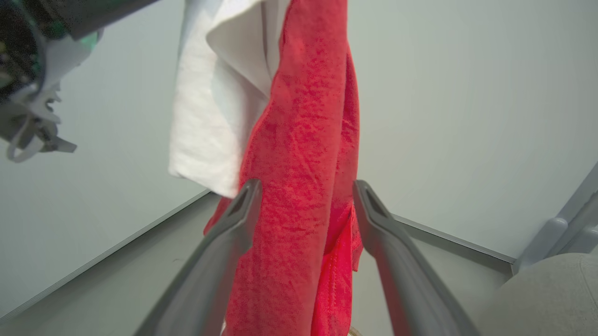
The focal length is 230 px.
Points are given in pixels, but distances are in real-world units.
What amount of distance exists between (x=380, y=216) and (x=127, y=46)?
2.203ft

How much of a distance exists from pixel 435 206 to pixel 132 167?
0.842 metres

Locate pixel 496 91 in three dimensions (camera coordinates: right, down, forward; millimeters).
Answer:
(428, -201, 481)

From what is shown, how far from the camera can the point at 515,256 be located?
2.013 ft

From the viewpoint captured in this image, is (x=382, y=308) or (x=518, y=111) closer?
(x=518, y=111)

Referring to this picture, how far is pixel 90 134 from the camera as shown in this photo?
48.3 centimetres

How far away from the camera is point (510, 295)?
1.219ft

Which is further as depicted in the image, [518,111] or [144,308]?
[144,308]

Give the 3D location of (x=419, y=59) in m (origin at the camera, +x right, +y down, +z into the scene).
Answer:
(0.279, -0.290, 0.528)

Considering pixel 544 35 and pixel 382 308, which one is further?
pixel 382 308

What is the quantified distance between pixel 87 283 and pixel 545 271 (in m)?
0.967

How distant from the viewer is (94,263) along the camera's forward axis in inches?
21.79

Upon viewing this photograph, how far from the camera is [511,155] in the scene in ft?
1.705

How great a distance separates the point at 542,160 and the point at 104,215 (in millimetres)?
1038

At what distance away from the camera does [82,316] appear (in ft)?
1.607

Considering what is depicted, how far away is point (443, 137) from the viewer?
580 mm

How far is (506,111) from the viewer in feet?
1.603
